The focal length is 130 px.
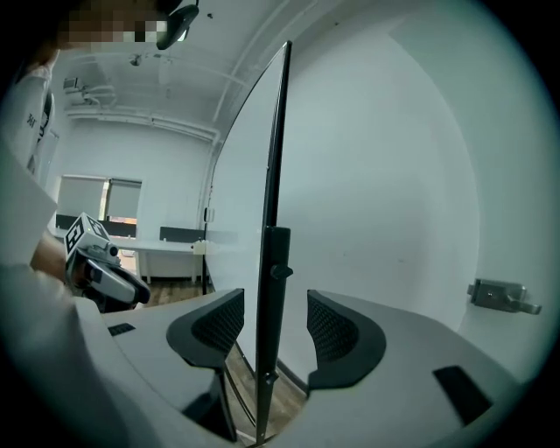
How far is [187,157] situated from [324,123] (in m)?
2.522

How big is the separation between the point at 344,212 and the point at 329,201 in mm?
103

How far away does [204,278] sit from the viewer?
1.149 meters

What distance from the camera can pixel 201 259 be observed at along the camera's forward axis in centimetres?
224.4

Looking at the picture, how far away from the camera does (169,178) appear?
1.899 metres

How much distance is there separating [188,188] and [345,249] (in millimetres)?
2642

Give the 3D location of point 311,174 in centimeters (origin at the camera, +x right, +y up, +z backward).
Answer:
(19.2, 29.9, -75.4)

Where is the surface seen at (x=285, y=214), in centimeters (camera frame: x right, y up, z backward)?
(4.5, 6.4, -89.5)

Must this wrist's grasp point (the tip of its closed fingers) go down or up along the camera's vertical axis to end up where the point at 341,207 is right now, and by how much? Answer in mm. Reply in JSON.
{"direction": "up", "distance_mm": 131}

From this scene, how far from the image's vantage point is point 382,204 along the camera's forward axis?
0.433 meters

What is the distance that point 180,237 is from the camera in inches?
77.66

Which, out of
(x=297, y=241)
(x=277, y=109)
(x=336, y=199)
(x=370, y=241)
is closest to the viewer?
(x=277, y=109)

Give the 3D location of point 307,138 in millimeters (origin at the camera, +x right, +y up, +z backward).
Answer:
(194, 582, -797)

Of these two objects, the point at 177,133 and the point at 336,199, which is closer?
the point at 336,199

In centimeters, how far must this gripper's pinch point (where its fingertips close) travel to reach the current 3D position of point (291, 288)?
75.7

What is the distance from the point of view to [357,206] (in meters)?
0.527

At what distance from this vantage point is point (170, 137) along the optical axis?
1791mm

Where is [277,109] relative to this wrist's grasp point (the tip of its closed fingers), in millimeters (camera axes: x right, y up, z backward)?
(5, 224, -55)

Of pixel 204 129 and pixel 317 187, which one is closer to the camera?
pixel 317 187

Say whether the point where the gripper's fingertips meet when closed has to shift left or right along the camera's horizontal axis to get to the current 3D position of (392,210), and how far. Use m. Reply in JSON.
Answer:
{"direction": "right", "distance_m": 0.426}

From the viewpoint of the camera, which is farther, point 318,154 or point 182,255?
point 182,255

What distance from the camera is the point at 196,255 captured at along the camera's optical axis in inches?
85.82

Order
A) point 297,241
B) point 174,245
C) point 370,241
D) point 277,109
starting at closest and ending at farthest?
1. point 277,109
2. point 370,241
3. point 297,241
4. point 174,245

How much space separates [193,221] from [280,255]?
8.549 feet

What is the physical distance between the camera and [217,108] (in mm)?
1729

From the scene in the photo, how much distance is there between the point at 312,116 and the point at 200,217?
2.347 metres

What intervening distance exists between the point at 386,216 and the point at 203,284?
1.505 meters
